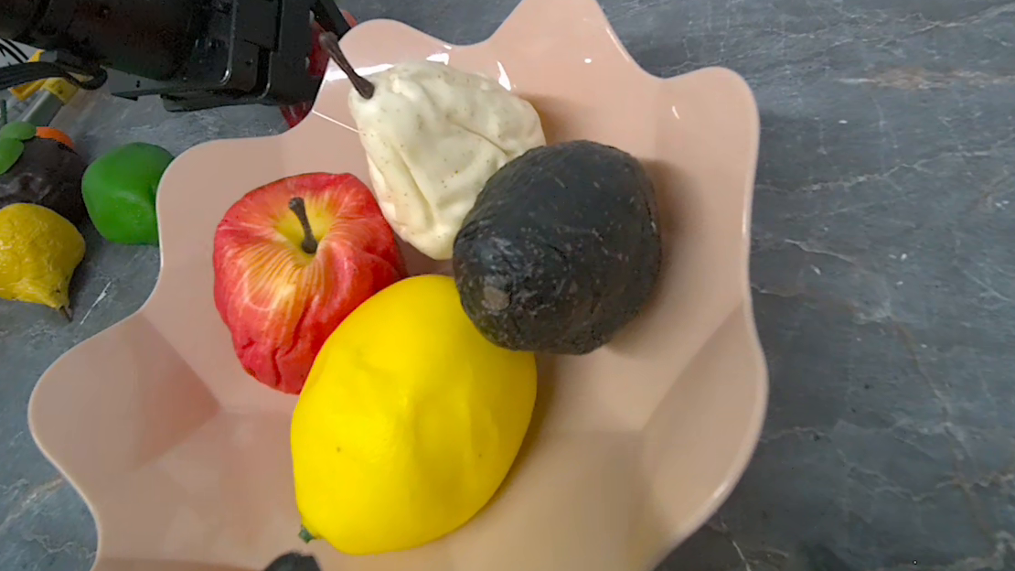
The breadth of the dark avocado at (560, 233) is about 5.9 cm.
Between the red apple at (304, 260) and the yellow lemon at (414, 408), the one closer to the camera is the yellow lemon.
